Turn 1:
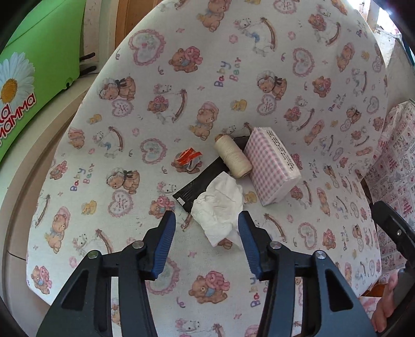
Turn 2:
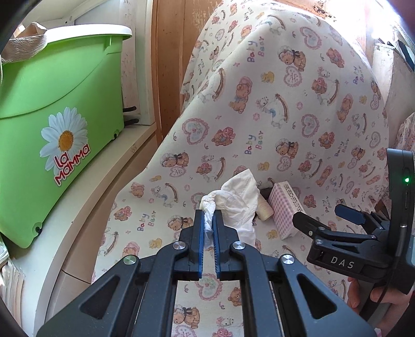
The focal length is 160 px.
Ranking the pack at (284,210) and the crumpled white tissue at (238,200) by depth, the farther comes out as the pack.
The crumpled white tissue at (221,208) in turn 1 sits 0.14 metres from the camera.
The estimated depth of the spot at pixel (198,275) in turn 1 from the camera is 0.11 metres.
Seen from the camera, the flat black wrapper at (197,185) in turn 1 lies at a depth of 0.16 metres.
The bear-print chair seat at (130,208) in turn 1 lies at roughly 0.13 metres from the camera.
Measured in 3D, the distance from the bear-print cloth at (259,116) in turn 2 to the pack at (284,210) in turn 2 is 0.13 metres.
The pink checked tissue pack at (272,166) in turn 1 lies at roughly 0.14 metres from the camera.
